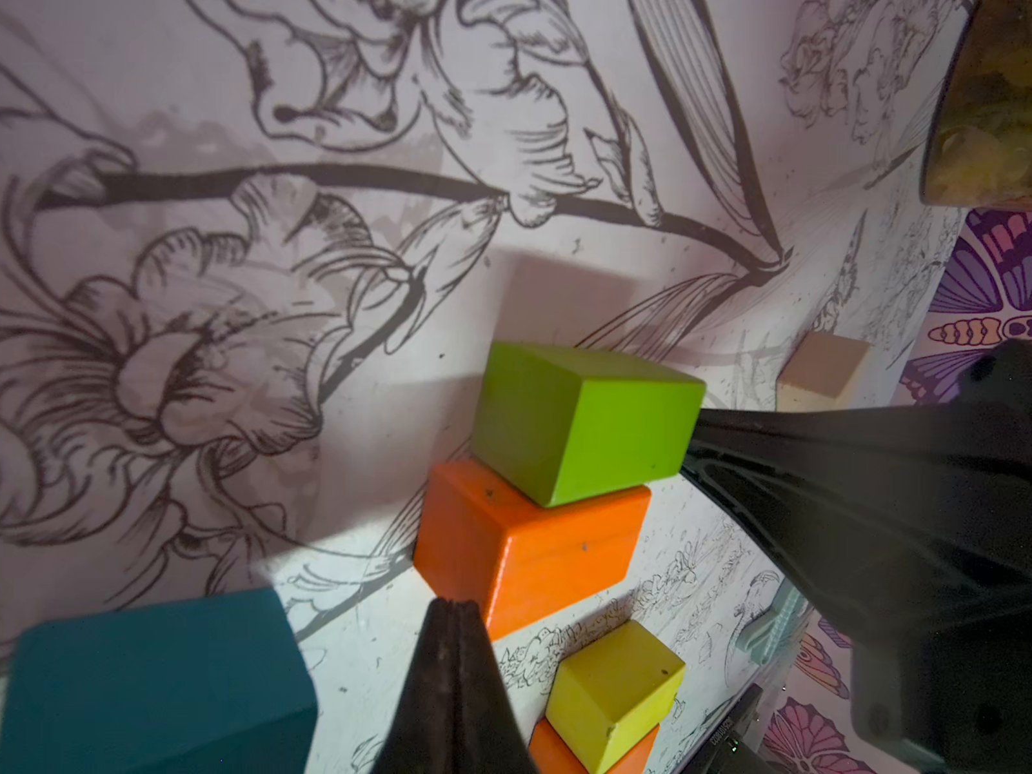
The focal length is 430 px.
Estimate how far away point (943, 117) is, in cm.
28.5
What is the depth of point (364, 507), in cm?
10.5
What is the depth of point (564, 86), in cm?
10.3
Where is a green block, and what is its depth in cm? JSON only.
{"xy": [586, 417], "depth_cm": 9.6}
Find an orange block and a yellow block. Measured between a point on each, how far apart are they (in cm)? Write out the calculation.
Orange block: pixel (522, 557), depth ≈ 9.6 cm
Yellow block: pixel (616, 684), depth ≈ 18.9 cm
Gap in the image plane ≈ 10.3 cm
Depth gap = 18.9 - 9.6 = 9.3 cm
Straight-line distance = √(gap in the image plane² + depth gap²) = √(10.3² + 9.3²) = 13.9 cm
